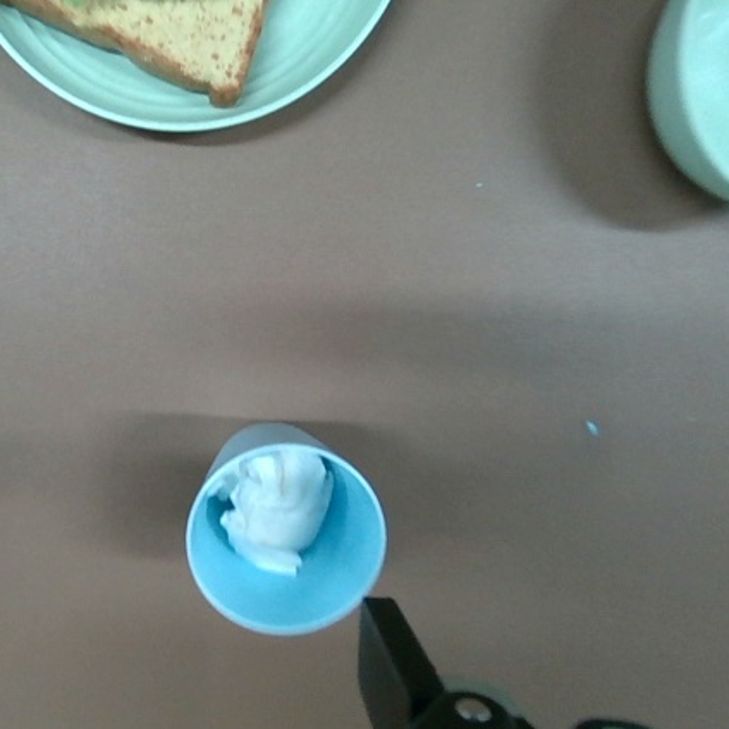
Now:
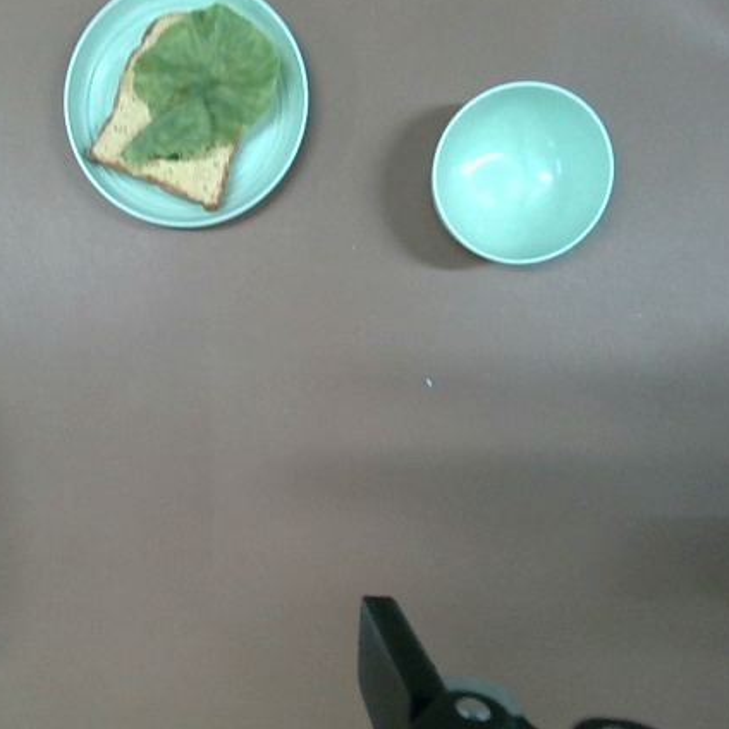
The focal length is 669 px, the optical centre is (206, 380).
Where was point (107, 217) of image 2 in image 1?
[29, 113]
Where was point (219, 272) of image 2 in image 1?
[233, 222]
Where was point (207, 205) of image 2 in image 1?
[217, 91]
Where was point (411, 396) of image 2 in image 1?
[560, 450]
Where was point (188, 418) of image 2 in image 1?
[171, 479]
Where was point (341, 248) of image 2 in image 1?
[456, 185]
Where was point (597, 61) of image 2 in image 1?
out of view
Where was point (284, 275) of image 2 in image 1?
[351, 232]
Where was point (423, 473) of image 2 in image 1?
[569, 579]
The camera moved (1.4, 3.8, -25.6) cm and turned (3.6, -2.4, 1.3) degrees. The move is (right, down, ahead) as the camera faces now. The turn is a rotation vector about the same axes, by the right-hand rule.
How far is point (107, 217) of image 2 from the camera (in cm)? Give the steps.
Match in image 1: (29, 113)
Lens distortion: small
Corrected for the turn = (29, 113) rotated by (-3.6, 2.4, -1.3) degrees = (57, 167)
Disparity in x = 57 - 107 = -50 px
Pixels from centre = 57 - 206 = -149 px
Depth = (focal length * move right - pixels from centre * move ahead) / disparity = (669 * 1.4 - (-149) * (-25.6)) / (-50) = (936.6 - 3814.4) / (-50) = -2877.8 / (-50) = 57.6 cm
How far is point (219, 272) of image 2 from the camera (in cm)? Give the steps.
Match in image 1: (233, 222)
Lens distortion: small
Corrected for the turn = (233, 222) rotated by (-3.6, 2.4, -1.3) degrees = (258, 265)
Disparity in x = 258 - 219 = 39 px
Pixels from centre = 258 - 206 = 52 px
Depth = (focal length * move right - pixels from centre * move ahead) / disparity = (669 * 1.4 - 52 * (-25.6)) / 39 = (936.6 - (-1331.2)) / 39 = 2267.8 / 39 = 58.1 cm
